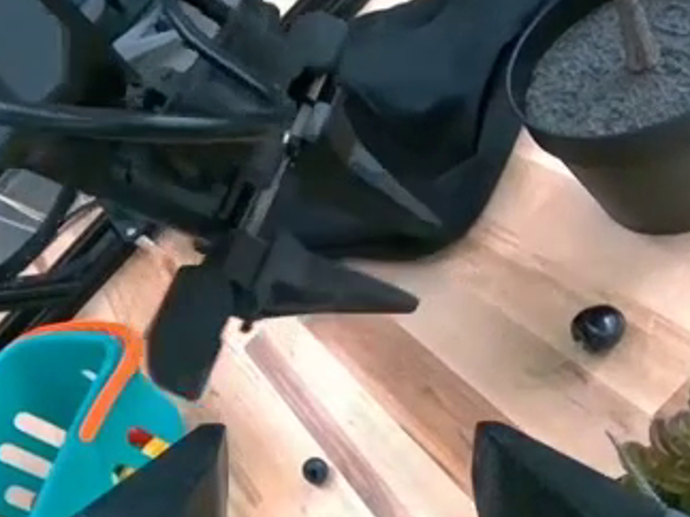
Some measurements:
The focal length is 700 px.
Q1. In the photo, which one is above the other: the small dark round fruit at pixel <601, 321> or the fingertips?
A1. The small dark round fruit at pixel <601, 321>

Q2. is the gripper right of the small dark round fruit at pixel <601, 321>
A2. No

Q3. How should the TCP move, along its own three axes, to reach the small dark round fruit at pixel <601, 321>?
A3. Right by 141 millimeters, then down by 59 millimeters, then forward by 225 millimeters

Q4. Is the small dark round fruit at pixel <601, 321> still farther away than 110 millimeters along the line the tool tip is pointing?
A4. Yes

